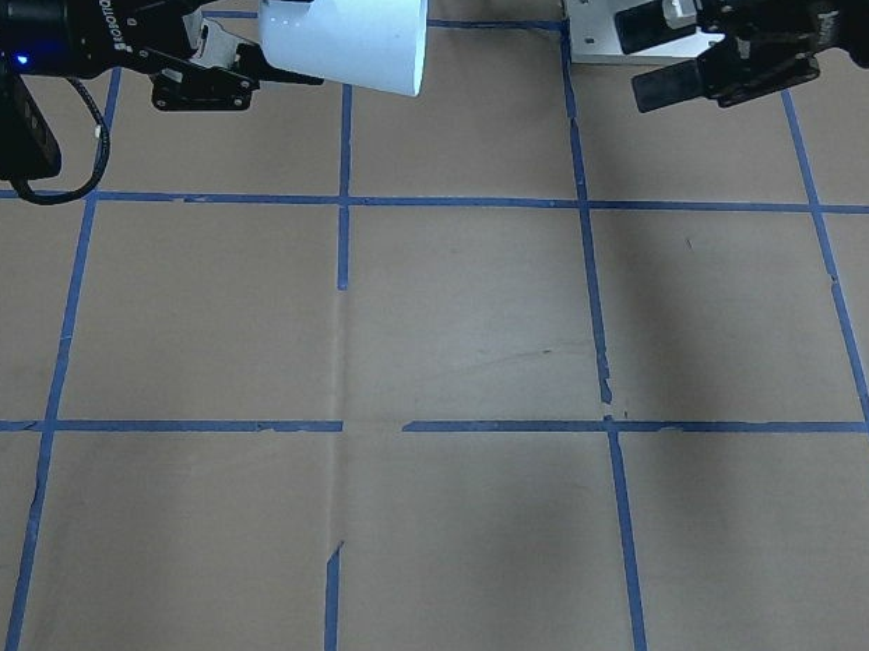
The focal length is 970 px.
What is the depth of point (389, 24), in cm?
49.8
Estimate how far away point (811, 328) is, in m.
0.919
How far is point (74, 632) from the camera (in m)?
0.757
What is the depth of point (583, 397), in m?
0.874
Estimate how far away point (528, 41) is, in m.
1.088
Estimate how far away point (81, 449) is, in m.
0.832
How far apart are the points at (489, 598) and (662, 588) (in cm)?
14.4
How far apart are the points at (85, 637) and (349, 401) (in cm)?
28.2
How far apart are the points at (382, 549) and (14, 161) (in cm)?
44.5
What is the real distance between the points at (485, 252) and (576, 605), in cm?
33.8
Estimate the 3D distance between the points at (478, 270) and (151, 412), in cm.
32.8
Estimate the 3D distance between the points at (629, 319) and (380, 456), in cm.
27.1
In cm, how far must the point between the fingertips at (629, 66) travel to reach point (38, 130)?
31.4
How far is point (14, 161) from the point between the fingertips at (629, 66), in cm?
33.3
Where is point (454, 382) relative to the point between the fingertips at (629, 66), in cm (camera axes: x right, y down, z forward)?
-8.3, 20.8, 33.9
